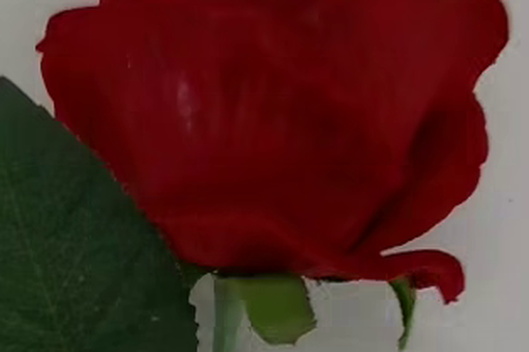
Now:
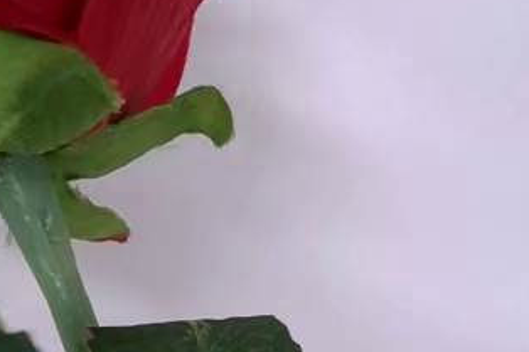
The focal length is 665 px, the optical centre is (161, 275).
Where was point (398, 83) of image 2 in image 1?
out of view
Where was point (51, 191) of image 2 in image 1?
moved
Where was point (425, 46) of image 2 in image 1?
out of view
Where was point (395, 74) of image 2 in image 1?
out of view
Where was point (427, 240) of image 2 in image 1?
out of view
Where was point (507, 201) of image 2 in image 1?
out of view
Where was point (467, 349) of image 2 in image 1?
out of view
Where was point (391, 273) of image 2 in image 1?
out of view
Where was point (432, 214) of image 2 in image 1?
out of view
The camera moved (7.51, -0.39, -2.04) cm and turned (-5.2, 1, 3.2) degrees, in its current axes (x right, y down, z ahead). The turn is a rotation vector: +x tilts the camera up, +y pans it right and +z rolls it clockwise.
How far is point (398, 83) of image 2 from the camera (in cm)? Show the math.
Same point in image 1: out of view, so can't triangulate
Depth by eye: about 16.1 cm
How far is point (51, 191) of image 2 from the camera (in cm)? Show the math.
Same point in image 1: it moved, so can't triangulate
Depth by eye: about 9.0 cm
